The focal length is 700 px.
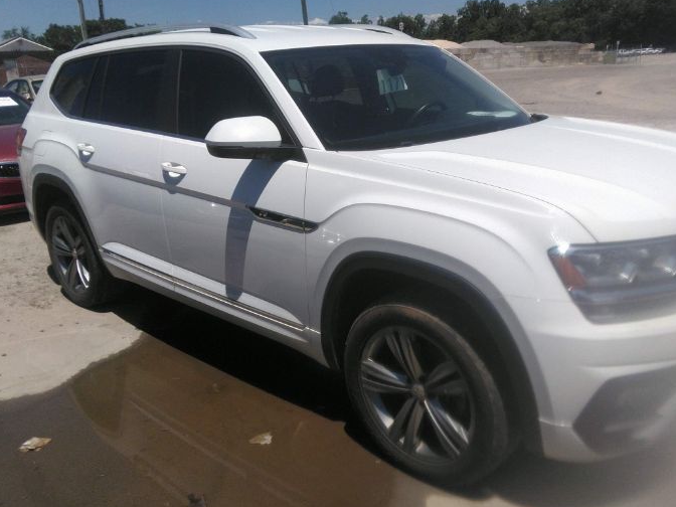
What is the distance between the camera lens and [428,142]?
327 centimetres

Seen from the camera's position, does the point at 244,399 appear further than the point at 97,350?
No

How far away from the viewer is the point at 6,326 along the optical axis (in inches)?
203

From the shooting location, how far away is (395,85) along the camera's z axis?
12.6 feet

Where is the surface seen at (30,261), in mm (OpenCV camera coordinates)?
(-2885, 73, 6741)

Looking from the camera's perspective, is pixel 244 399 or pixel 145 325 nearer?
pixel 244 399

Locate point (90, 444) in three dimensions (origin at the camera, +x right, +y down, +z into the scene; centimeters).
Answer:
(-124, 95, 354)

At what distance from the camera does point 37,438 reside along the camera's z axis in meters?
3.63

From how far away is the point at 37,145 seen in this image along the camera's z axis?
504 cm

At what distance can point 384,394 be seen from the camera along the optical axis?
3.08m

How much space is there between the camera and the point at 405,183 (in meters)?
2.77

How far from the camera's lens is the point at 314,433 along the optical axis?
3.48 m

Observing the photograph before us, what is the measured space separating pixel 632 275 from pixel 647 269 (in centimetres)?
7

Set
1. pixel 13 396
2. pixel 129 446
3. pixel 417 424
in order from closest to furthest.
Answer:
pixel 417 424 → pixel 129 446 → pixel 13 396

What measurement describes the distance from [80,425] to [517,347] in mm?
2458

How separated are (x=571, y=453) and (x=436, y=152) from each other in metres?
1.35

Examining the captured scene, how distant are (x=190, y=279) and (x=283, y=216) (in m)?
0.95

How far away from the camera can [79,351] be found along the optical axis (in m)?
4.65

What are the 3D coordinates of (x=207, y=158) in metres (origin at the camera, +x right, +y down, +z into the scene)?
(-0.66, -0.48, 3.60)

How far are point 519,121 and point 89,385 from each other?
9.52 ft

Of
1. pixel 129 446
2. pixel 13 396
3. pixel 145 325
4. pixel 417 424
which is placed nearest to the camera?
pixel 417 424

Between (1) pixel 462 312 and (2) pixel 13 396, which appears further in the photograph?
(2) pixel 13 396

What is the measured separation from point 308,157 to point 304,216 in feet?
0.92
